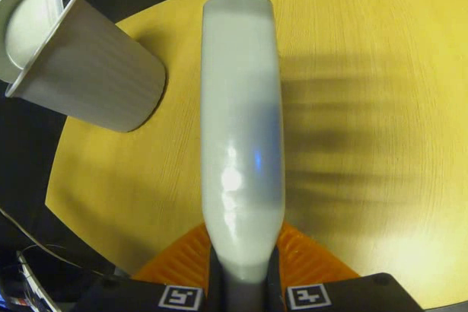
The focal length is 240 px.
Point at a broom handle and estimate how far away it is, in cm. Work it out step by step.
Location: (240, 138)
Edge pixels: (202, 192), (284, 191)
Size in the image = √((284 - 202)² + (192 - 191)²) = 82 px
Real size ≈ 3.5 cm
Distance from the camera = focal length × real size / size in the image = 240 × 3.5 / 82 = 10.2 cm
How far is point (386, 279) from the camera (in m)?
0.06
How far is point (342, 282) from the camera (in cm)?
6.6
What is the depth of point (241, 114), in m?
0.10
